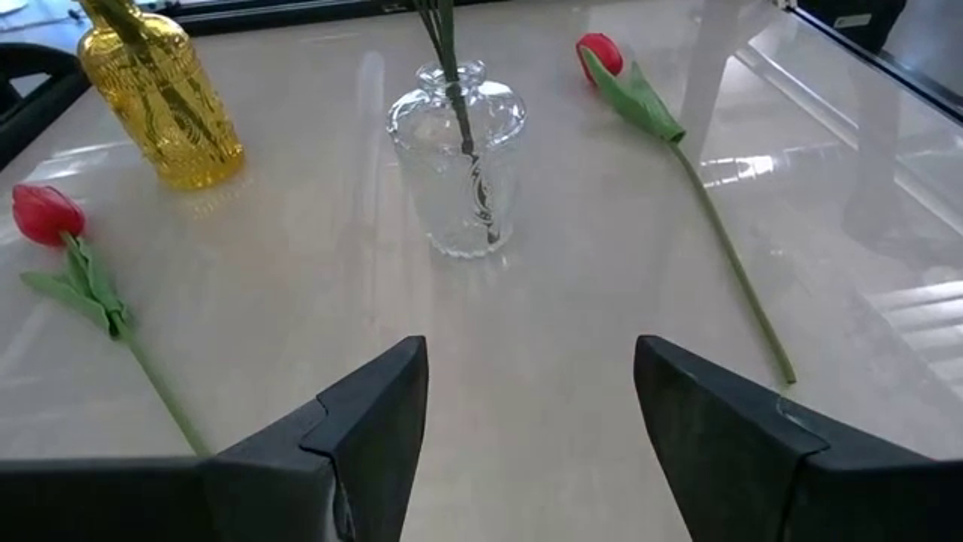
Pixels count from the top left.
> Is the yellow vase inside a full-height crop that spans from the image's left edge to the gripper?
Options: yes | no
yes
> In normalised coordinates running from -1 at the right edge to +1 at the left edge, is the yellow vase's horizontal coordinate negative or positive?
Options: positive | negative
positive
